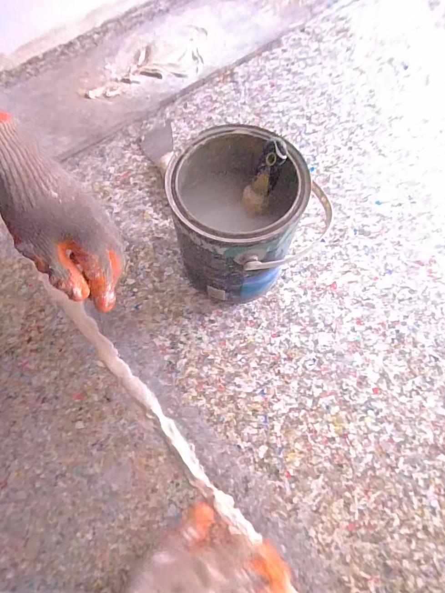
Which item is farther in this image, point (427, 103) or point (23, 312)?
point (427, 103)

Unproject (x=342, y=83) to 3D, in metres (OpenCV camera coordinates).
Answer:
(0.252, -0.447, 0.708)

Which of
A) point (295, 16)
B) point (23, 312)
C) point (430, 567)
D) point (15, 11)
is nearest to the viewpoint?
point (430, 567)

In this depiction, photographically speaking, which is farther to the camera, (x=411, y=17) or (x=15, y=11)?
(x=411, y=17)

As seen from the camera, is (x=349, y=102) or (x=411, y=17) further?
(x=411, y=17)

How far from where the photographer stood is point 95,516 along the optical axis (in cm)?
42.9

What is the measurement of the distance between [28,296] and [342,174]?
1.911 ft

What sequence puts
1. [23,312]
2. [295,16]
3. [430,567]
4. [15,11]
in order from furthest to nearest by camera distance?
[295,16] → [15,11] → [23,312] → [430,567]

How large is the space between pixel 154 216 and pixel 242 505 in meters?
0.461

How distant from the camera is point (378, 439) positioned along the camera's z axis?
0.464 meters

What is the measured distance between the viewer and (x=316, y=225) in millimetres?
584

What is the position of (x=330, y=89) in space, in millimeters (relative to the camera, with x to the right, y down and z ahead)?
(225, -430, 701)

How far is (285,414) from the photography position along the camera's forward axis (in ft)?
1.556

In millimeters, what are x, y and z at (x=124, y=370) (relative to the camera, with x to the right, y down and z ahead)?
(-143, 109, 493)

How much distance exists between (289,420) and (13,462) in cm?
37.5

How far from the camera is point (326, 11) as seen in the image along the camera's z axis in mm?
773

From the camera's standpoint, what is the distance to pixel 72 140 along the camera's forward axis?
2.147ft

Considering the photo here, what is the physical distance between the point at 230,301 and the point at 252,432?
7.55 inches

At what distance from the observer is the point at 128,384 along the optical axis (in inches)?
19.07

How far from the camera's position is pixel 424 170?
0.627 metres

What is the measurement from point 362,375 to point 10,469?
0.501 meters

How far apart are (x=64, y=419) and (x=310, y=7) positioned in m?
0.977

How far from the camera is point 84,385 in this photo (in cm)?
48.4
